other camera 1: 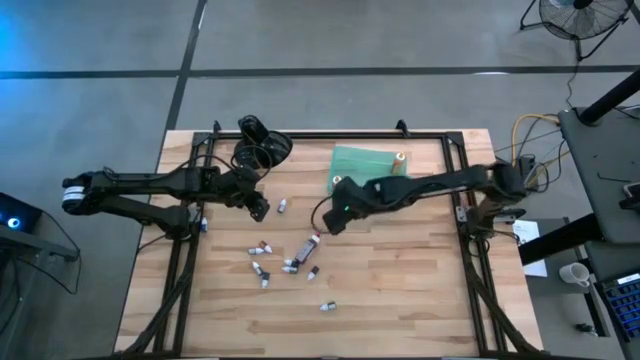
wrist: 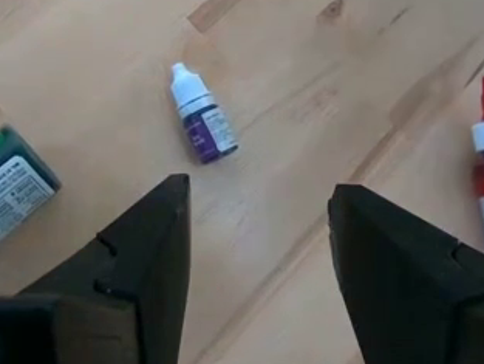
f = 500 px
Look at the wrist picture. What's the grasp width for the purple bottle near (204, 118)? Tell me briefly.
About 18 millimeters.
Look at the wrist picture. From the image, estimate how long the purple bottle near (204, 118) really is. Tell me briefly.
It's about 49 millimeters long.
